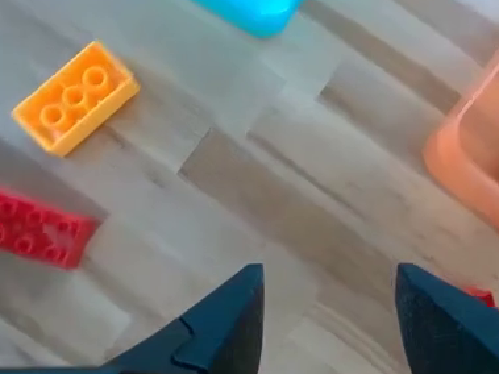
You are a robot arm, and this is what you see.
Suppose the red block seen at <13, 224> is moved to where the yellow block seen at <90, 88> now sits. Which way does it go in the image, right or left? Right.
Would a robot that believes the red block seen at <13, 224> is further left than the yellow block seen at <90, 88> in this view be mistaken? No.
